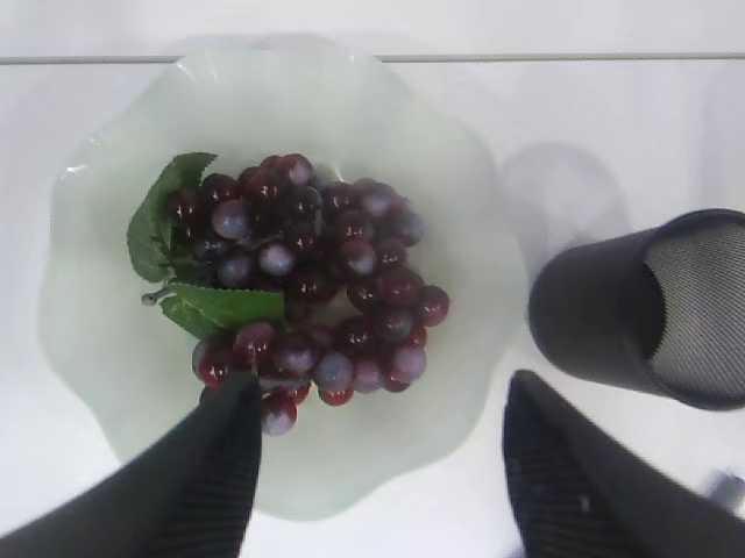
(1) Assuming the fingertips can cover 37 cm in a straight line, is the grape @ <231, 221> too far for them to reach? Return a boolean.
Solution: False
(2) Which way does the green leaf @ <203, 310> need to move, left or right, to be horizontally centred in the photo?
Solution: Right.
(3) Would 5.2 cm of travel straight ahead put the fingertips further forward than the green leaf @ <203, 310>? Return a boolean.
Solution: False
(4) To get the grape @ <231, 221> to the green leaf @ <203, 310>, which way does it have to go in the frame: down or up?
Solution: Down.
